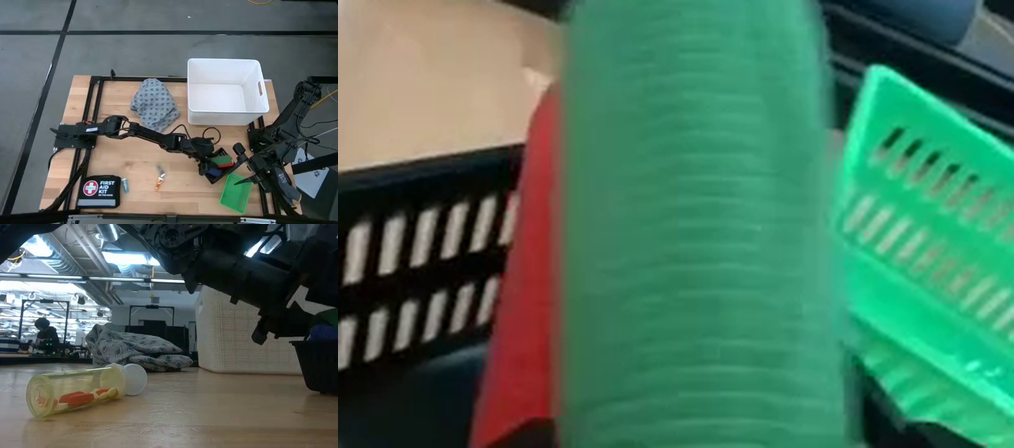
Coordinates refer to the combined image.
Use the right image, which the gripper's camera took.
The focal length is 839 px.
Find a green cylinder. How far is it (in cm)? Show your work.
Location: (700, 356)
Edges: (563, 355), (845, 355)
Size in the image = 845 - 563 = 282 px
Real size ≈ 3.3 cm
Depth = focal length * real size / size in the image = 839 * 3.3 / 282 = 9.8 cm
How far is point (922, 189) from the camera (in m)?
0.273
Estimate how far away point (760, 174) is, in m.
0.100
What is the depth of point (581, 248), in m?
0.103
